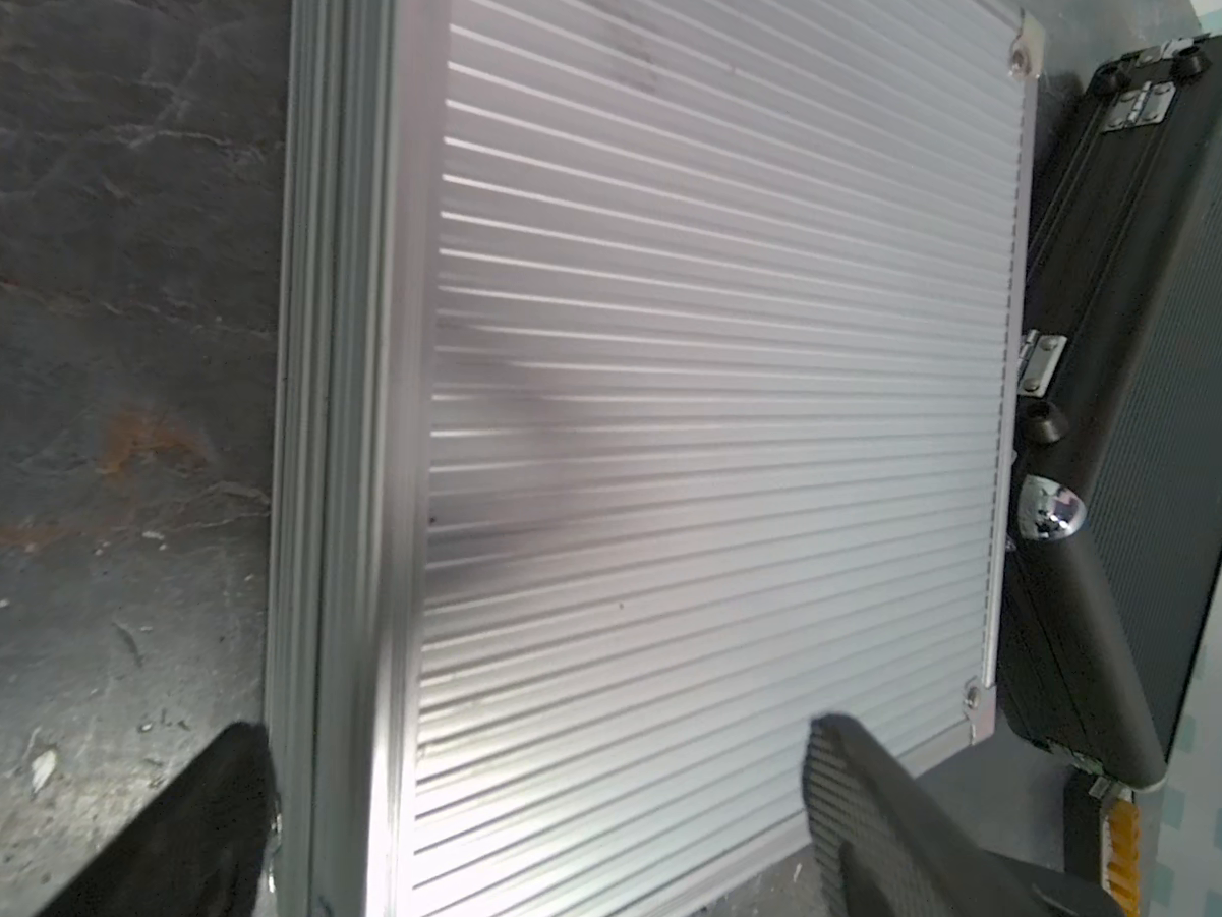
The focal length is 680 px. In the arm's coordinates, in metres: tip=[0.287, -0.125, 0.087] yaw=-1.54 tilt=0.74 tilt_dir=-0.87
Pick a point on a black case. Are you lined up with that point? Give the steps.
Black case: pixel (1155, 416)
Spot straight below the gripper: (486, 718)
Error right in the picture ≈ 0.307 m
Error up in the picture ≈ 0.026 m
Picture right, in the arm's axes = (cos(yaw), sin(yaw)) = (cos(-1.54), sin(-1.54)) = (0.031, -1.000)
Picture up, in the arm's axes = (-sin(yaw), cos(yaw)) = (1.000, 0.031)
Move = error right × picture right + error up × picture up = 0.307 × (0.031, -1.000) + 0.026 × (1.000, 0.031) = (0.036, -0.306) m
Target = tip + move = (0.287, -0.125) + (0.036, -0.306) = (0.323, -0.431) m
Distance to move = √(0.036² + (-0.306)²) = 0.308 m
Lined up (within 0.02 m)? 0.308 ≥ 0.02, so no
